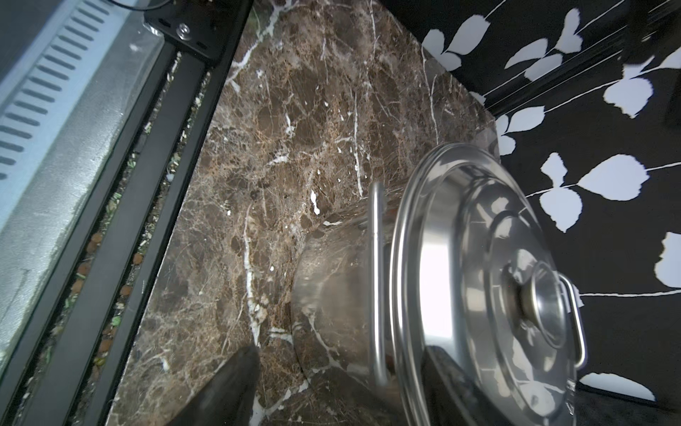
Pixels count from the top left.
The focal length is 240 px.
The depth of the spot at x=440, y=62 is 26 in.
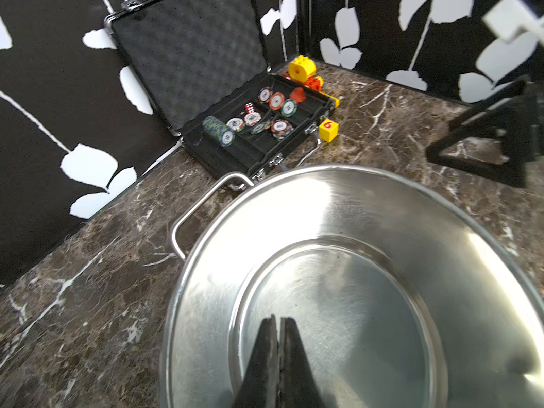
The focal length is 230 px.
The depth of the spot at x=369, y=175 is 9 in.
